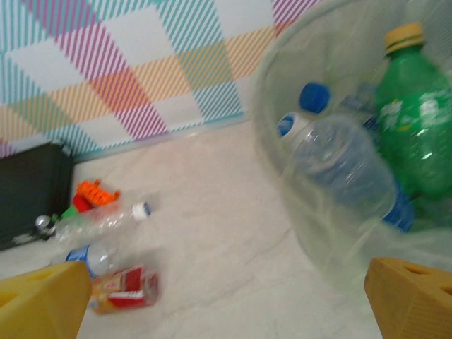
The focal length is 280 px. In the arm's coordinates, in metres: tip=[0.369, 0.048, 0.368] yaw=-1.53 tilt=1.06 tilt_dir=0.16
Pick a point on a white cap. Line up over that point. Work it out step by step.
White cap: at (139, 211)
Where the gripper would land: (280, 335)
Offset right in the picture ≈ -0.217 m
Offset up in the picture ≈ 0.188 m
Picture right, in the arm's axes = (cos(yaw), sin(yaw)) = (cos(-1.53), sin(-1.53)) = (0.041, -0.999)
Picture up, in the arm's axes = (-sin(yaw), cos(yaw)) = (0.999, 0.041)
Move = offset right × picture right + offset up × picture up = -0.217 × (0.041, -0.999) + 0.188 × (0.999, 0.041) = (0.179, 0.224) m
New position = tip + move = (0.369, 0.048) + (0.179, 0.224) = (0.548, 0.272) m
Distance to move = √(0.179² + 0.224²) = 0.287 m
Lined up already (within 0.02 m)? 0.287 ≥ 0.02, so no
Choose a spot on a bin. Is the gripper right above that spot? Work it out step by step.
Bin: at (290, 149)
Where the gripper would land: (280, 335)
Offset right in the picture ≈ 0.035 m
Offset up in the picture ≈ 0.111 m
Picture right, in the arm's axes = (cos(yaw), sin(yaw)) = (cos(-1.53), sin(-1.53)) = (0.041, -0.999)
Picture up, in the arm's axes = (-sin(yaw), cos(yaw)) = (0.999, 0.041)
Move = offset right × picture right + offset up × picture up = 0.035 × (0.041, -0.999) + 0.111 × (0.999, 0.041) = (0.112, -0.030) m
New position = tip + move = (0.369, 0.048) + (0.112, -0.030) = (0.481, 0.018) m
Distance to move = √(0.112² + (-0.030)²) = 0.116 m
Lined up (within 0.02 m)? 0.116 ≥ 0.02, so no
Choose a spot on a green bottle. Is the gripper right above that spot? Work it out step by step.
Green bottle: at (412, 133)
Where the gripper would land: (280, 335)
Offset right in the picture ≈ 0.143 m
Offset up in the picture ≈ 0.136 m
Picture right, in the arm's axes = (cos(yaw), sin(yaw)) = (cos(-1.53), sin(-1.53)) = (0.041, -0.999)
Picture up, in the arm's axes = (-sin(yaw), cos(yaw)) = (0.999, 0.041)
Move = offset right × picture right + offset up × picture up = 0.143 × (0.041, -0.999) + 0.136 × (0.999, 0.041) = (0.142, -0.137) m
New position = tip + move = (0.369, 0.048) + (0.142, -0.137) = (0.511, -0.089) m
Distance to move = √(0.142² + (-0.137)²) = 0.197 m
Lined up (within 0.02 m)? 0.197 ≥ 0.02, so no
